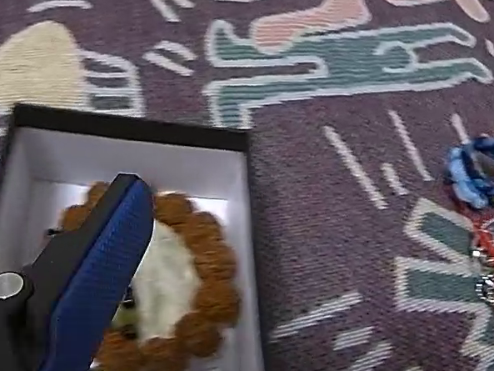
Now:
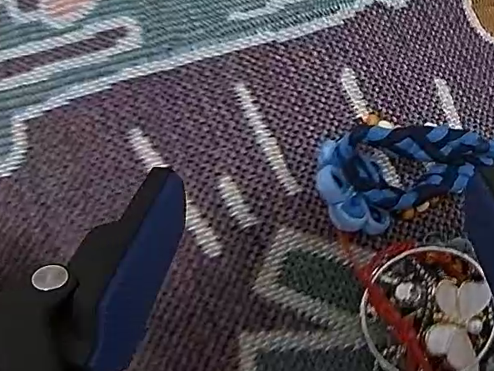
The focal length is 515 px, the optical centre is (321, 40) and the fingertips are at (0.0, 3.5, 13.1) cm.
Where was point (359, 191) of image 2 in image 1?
[472, 178]
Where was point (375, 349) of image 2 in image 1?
[478, 277]
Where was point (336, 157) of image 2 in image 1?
[462, 155]
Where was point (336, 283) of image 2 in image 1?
[454, 235]
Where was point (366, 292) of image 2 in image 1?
[477, 237]
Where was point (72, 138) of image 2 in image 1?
[284, 125]
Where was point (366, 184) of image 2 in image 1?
[476, 175]
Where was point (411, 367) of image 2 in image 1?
out of view
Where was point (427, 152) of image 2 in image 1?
out of view
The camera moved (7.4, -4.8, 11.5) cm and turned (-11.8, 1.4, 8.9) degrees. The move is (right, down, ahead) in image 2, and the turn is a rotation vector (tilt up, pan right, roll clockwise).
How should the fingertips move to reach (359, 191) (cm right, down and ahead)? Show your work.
Match in image 1: (472, 178)
Lens distortion: large, but it has little effect on this depth
Corrected for the turn = (472, 178) rotated by (11.8, -1.4, -8.9) degrees = (465, 46)
Shift in y = 46 - 191 = -145 px
Pixels from centre = 46 - 40 = 6 px
Depth = (focal length * move down - pixels from centre * move ahead) / shift = (515 * (-4.8) - 6 * 11.5) / (-145) = (-2472 - 69) / (-145) = -2541 / (-145) = 17.5 cm
Right of the camera ≈ 1.3 cm
Down from the camera ≈ 5.3 cm
From the fingertips = (right, down, depth) - fingertips = (1.3, 5.3, 17.5) - (0.0, 3.5, 13.1) = (1.3, 1.8, 4.4) cm
Would the fingertips close on that exact spot? no
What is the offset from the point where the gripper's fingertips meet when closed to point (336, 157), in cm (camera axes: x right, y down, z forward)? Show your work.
Match in image 1: (462, 155)
Lens distortion: small
Corrected for the turn = (462, 155) rotated by (11.8, -1.4, -8.9) degrees = (453, 26)
Shift in y = 26 - 157 = -131 px
Pixels from centre = 26 - 40 = -14 px
Depth = (focal length * move down - pixels from centre * move ahead) / shift = (515 * (-4.8) - (-14) * 11.5) / (-131) = (-2472 - (-161)) / (-131) = -2311 / (-131) = 17.6 cm
Right of the camera = (x - centre x) * depth / focal length = (336 - 321) * 17.6 / 515 = 0.5 cm
Down from the camera = (y - centre y) * depth / focal length = (157 - 40) * 17.6 / 515 = 4.0 cm
From the fingertips = (right, down, depth) - fingertips = (0.5, 4.0, 17.6) - (0.0, 3.5, 13.1) = (0.5, 0.5, 4.5) cm
Would the fingertips close on that exact spot? no
